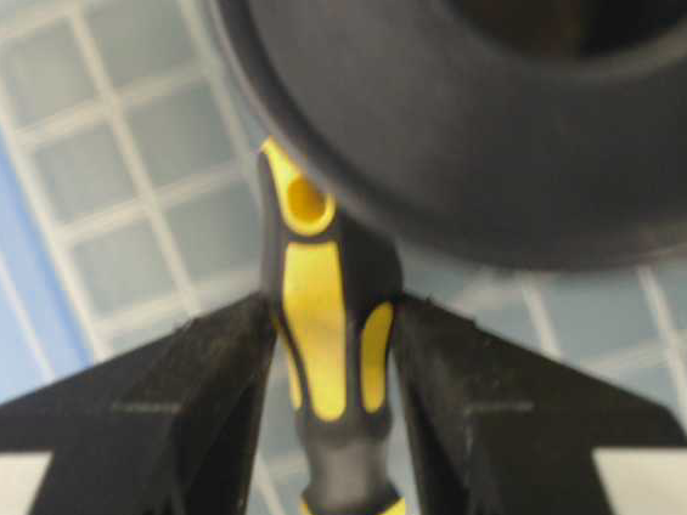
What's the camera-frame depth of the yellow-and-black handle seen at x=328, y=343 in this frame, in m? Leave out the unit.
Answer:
0.134
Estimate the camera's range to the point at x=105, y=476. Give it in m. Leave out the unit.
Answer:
0.077
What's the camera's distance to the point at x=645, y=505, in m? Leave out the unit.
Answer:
0.077
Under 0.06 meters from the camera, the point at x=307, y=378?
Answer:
No.
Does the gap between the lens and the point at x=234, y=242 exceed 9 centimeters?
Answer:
Yes.
